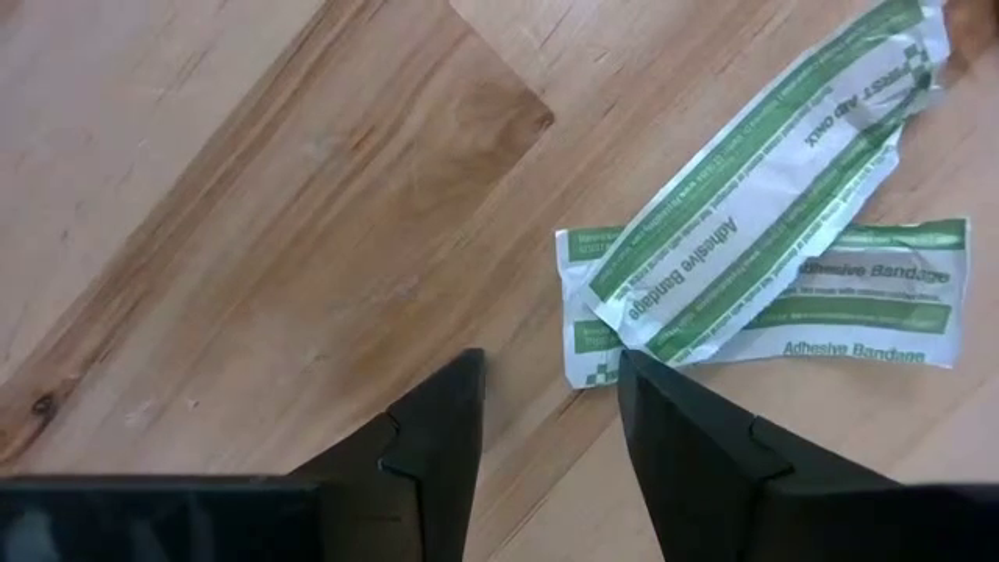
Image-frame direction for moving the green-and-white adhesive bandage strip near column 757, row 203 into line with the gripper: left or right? Left.
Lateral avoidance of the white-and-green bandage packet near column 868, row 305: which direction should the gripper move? Left.
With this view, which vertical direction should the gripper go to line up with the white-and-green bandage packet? Up.
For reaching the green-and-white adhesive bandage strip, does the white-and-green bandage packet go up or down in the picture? Up.
